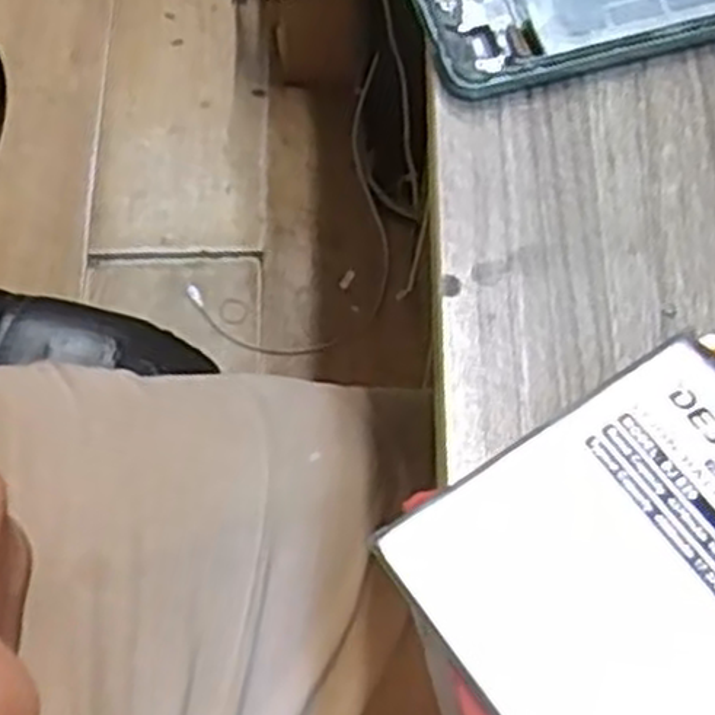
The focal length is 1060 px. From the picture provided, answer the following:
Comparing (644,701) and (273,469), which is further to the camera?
(273,469)

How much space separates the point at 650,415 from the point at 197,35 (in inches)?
44.73

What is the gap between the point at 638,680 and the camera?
174 millimetres

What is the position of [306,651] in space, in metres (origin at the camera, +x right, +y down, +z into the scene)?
(-0.020, 0.113, 0.406)

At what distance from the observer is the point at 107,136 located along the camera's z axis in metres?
1.22

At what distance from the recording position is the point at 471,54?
279 mm

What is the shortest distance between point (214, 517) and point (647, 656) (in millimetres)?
245

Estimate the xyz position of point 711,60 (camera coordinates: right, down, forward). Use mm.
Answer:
(93, -79, 284)

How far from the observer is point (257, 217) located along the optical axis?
1.13 m

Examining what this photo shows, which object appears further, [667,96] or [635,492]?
[667,96]

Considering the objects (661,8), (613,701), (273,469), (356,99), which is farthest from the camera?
(356,99)

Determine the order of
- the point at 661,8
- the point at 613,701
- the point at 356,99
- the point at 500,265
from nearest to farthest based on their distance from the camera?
1. the point at 613,701
2. the point at 500,265
3. the point at 661,8
4. the point at 356,99

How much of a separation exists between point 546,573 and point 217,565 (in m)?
0.24

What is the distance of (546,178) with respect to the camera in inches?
10.57

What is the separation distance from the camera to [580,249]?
0.851 ft

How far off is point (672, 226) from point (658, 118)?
0.106 ft

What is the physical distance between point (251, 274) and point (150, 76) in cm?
31.0

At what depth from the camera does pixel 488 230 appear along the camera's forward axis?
26.2cm

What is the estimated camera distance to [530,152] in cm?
27.2

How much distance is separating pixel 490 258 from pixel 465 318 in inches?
0.68

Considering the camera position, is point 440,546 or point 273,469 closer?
point 440,546

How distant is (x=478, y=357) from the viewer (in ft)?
0.81

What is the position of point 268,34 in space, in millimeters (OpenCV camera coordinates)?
(-98, -354, 1151)
